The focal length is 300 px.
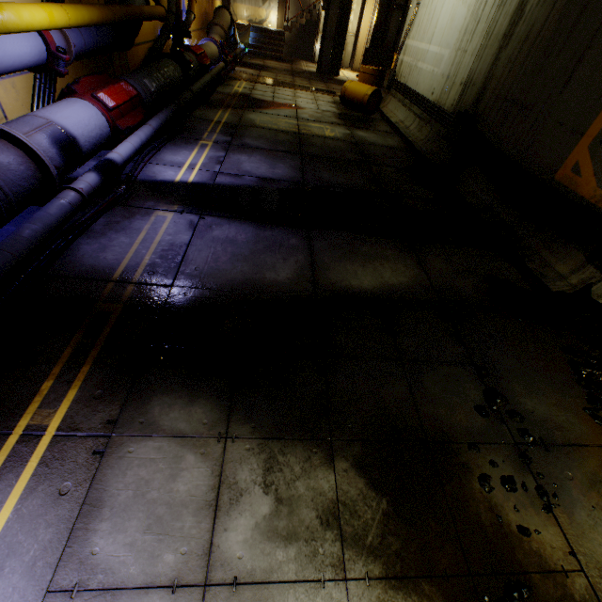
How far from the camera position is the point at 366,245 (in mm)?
4199

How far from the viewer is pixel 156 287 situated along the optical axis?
3.04 m

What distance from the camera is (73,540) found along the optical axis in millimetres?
1613

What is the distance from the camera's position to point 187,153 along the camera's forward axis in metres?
5.62

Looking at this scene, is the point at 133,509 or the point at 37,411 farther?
the point at 37,411

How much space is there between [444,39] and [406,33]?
3325 mm

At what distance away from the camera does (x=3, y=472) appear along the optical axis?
1778 mm

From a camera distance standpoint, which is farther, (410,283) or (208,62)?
(208,62)

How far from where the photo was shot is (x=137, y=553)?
5.29ft

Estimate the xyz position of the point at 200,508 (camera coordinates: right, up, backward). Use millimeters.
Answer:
(-597, -1236, -1794)

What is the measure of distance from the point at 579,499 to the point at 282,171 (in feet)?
18.8

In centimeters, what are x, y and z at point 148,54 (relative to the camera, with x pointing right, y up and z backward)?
(-452, 730, -890)

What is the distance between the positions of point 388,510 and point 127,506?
1.58m

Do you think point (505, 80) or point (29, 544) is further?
point (505, 80)

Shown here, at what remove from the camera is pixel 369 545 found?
1785mm

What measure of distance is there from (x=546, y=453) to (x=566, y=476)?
171 millimetres

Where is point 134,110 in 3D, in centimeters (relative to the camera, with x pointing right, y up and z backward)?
(-308, 351, -555)

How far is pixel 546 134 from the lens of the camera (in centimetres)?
477

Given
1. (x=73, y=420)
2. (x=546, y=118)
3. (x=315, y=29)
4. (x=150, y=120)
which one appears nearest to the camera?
(x=73, y=420)

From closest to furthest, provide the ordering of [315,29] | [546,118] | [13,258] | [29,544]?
[29,544] < [13,258] < [546,118] < [315,29]

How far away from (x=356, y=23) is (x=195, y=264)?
73.4 ft

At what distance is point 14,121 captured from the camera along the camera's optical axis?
355 centimetres

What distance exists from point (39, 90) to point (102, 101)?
45.3 inches
